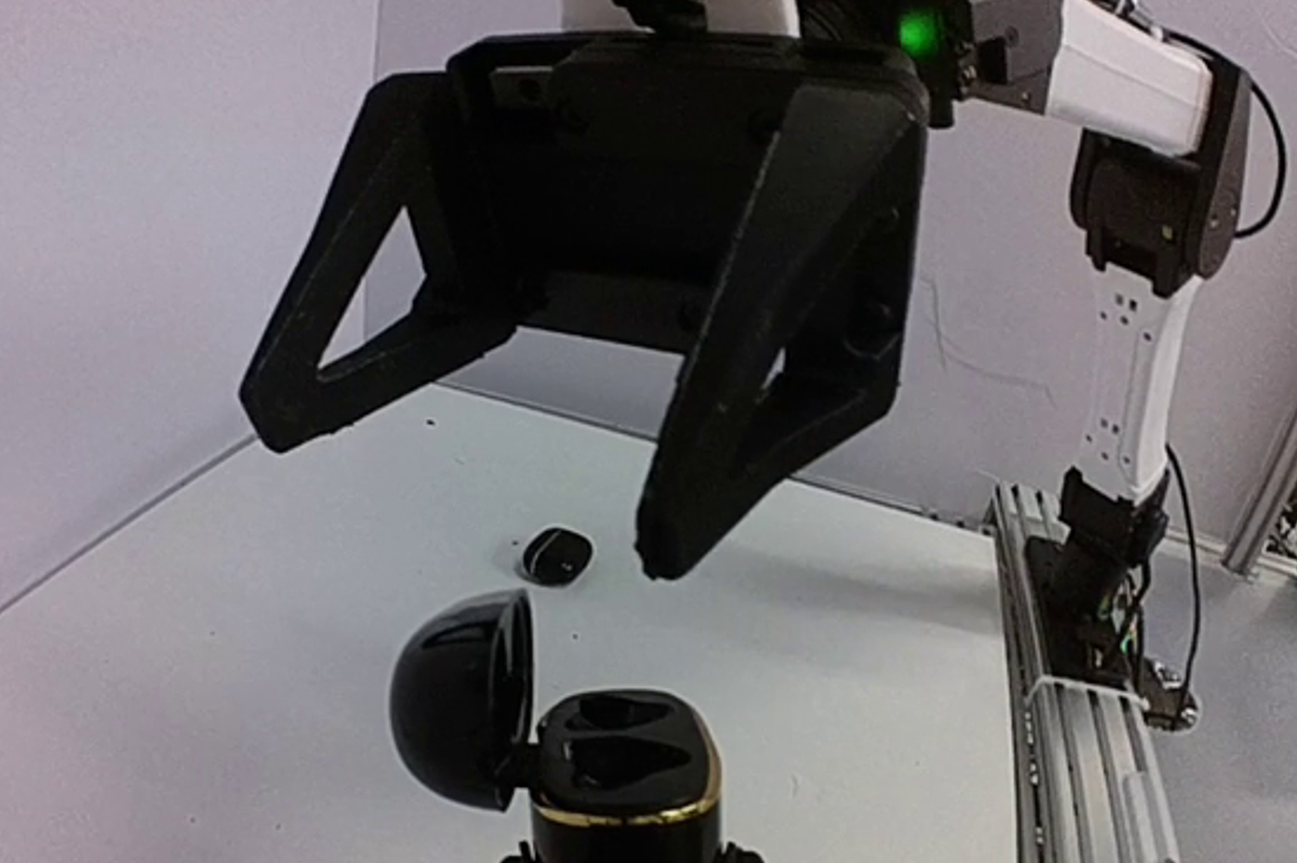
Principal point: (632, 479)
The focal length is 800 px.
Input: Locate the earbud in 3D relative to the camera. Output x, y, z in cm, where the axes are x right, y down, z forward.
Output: (-5.7, 5.8, 60.3)
